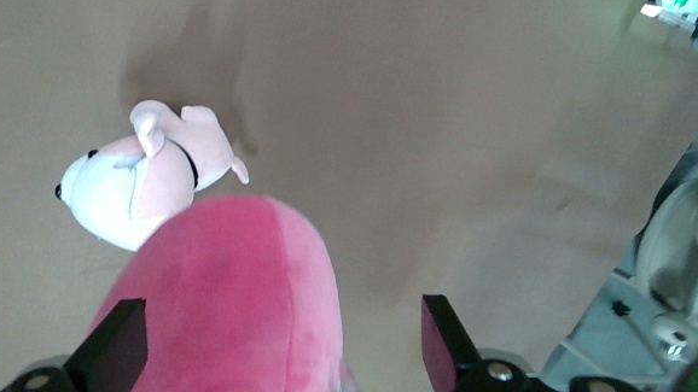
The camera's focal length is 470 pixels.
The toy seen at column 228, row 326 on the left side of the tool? Yes.
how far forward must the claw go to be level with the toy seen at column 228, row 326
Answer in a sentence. The remaining forward travel before the fingers are even with the toy seen at column 228, row 326 is 37 millimeters.
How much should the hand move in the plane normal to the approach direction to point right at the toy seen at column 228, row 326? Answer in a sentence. The in-plane displacement from the gripper axis to the toy seen at column 228, row 326 amounts to 26 millimeters to the left and 29 millimeters down.
